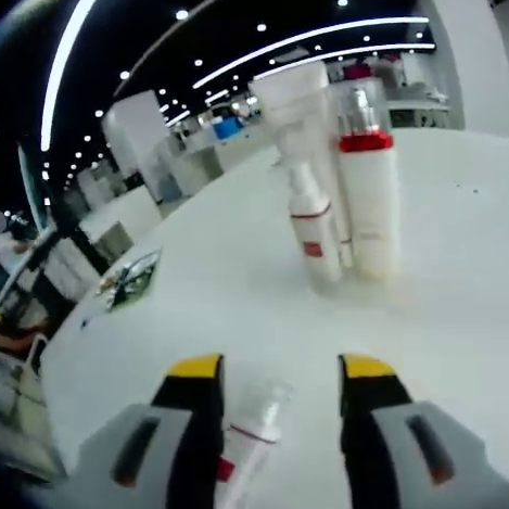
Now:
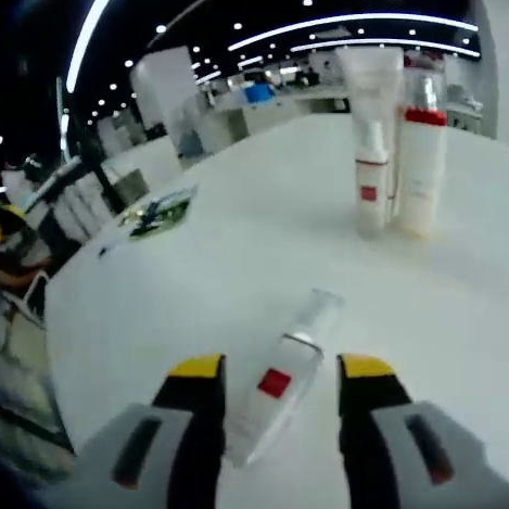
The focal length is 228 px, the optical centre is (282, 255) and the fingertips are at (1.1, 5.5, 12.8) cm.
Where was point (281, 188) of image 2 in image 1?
[237, 243]
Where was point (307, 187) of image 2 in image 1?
[263, 237]
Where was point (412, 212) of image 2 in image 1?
[366, 255]
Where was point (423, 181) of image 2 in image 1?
[373, 220]
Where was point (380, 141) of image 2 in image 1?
[314, 186]
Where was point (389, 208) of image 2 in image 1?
[346, 253]
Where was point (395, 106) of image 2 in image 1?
[327, 136]
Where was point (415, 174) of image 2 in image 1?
[363, 213]
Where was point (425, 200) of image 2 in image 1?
[378, 240]
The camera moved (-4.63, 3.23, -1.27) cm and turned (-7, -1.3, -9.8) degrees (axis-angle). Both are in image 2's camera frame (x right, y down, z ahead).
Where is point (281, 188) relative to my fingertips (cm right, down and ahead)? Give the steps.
In image 1: (237, 243)
Lens distortion: small
With the camera's turn undone = (237, 243) rotated by (7, 1.3, 9.8) degrees = (247, 208)
Disparity in x = 247 - 281 = -34 px
Pixels from centre = 247 - 282 = -35 px
Depth = (focal length × move right - pixels from centre × move ahead) / disparity = (228 × (-4.63) - (-35) × (-1.27)) / (-34) = (-1055.64 - 44.45) / (-34) = -1100.09 / (-34) = 32.4 cm
Right of the camera ≈ -0.1 cm
Down from the camera ≈ -9.9 cm
Offset = (right, down, depth) - fingertips = (-0.1, -9.9, 32.4) - (1.1, 5.5, 12.8) = (-1.2, -15.4, 19.6) cm
Is that point where the fingertips would close? no
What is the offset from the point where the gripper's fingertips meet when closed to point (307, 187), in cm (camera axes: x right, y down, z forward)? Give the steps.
In image 1: (263, 237)
Lens distortion: small
With the camera's turn undone = (263, 237) rotated by (7, 1.3, 9.8) degrees = (274, 206)
Disparity in x = 274 - 307 = -33 px
Pixels from centre = 274 - 282 = -8 px
Depth = (focal length × move right - pixels from centre × move ahead) / disparity = (228 × (-4.63) - (-8) × (-1.27)) / (-33) = (-1055.64 - 10.16) / (-33) = -1065.8 / (-33) = 32.3 cm
Right of the camera ≈ 3.8 cm
Down from the camera ≈ -10.1 cm
Offset = (right, down, depth) - fingertips = (3.8, -10.1, 32.3) - (1.1, 5.5, 12.8) = (2.7, -15.6, 19.5) cm
Is that point where the fingertips would close? no
